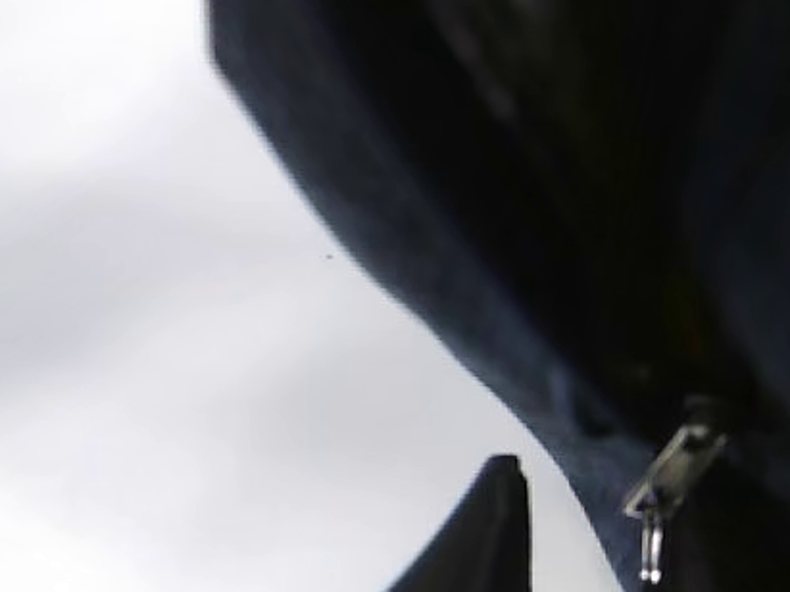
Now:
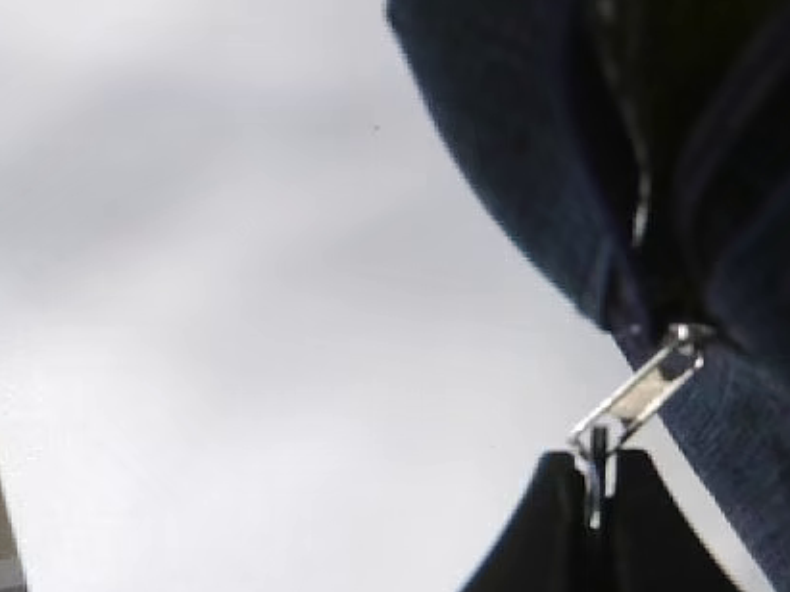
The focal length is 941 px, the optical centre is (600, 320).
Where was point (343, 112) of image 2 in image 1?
[291, 234]
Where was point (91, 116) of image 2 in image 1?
[24, 233]
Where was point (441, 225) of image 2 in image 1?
[384, 357]
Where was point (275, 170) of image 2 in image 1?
[211, 293]
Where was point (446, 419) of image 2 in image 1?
[368, 583]
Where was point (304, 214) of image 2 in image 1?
[236, 341]
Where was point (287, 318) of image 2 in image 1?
[200, 457]
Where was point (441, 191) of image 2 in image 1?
[388, 319]
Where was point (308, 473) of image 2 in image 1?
out of view
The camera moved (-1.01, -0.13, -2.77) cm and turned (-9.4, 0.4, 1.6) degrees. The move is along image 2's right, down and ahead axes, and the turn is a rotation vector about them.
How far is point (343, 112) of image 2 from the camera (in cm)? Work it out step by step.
Match in image 1: (291, 234)
Lens distortion: small
With the camera's turn undone = (291, 234) rotated by (9.4, -0.4, -1.6) degrees = (270, 83)
Disparity in x = 270 - 343 = -73 px
Pixels from centre = 270 - 600 = -330 px
Depth = (focal length * move right - pixels from centre * move ahead) / disparity = (941 * (-1.01) - (-330) * (-2.77)) / (-73) = (-950.41 - 914.1) / (-73) = -1864.51 / (-73) = 25.5 cm
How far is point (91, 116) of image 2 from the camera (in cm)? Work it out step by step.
Match in image 1: (24, 233)
Lens distortion: small
With the camera's turn undone = (24, 233) rotated by (9.4, -0.4, -1.6) degrees = (-6, 90)
Disparity in x = -6 - 91 = -97 px
Pixels from centre = -6 - 600 = -606 px
Depth = (focal length * move right - pixels from centre * move ahead) / disparity = (941 * (-1.01) - (-606) * (-2.77)) / (-97) = (-950.41 - 1678.62) / (-97) = -2629.03 / (-97) = 27.1 cm
